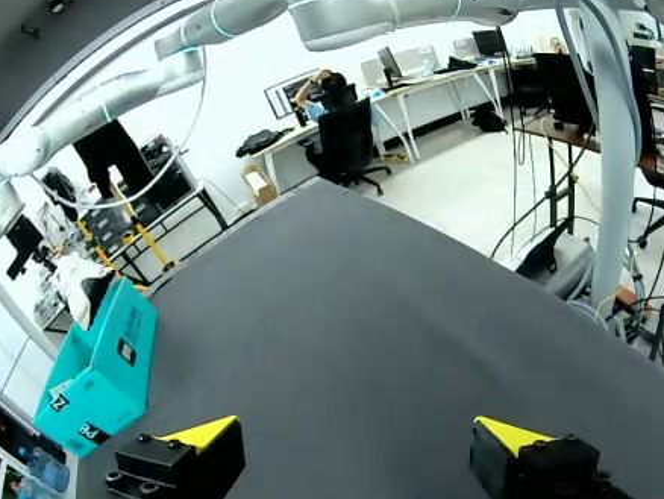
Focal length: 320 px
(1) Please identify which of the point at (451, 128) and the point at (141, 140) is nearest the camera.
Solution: the point at (141, 140)
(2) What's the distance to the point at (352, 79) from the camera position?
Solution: 3.2 m
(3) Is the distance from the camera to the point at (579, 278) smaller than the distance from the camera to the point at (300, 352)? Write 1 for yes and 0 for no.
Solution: 0
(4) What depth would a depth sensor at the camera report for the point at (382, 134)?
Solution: 3.6 m
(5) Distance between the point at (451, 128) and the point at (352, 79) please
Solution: 1.4 m
